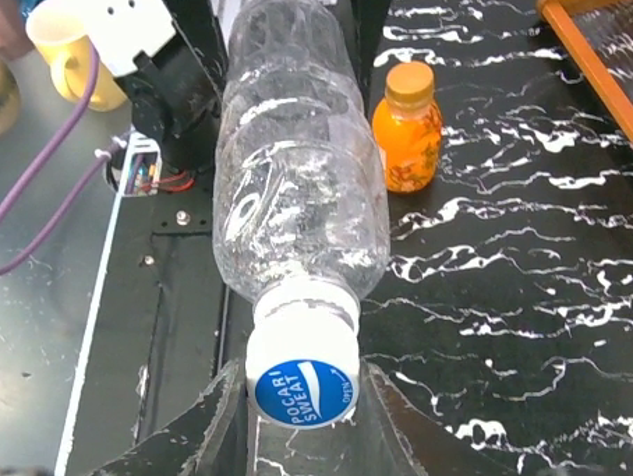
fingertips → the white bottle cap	19 mm
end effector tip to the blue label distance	14 mm
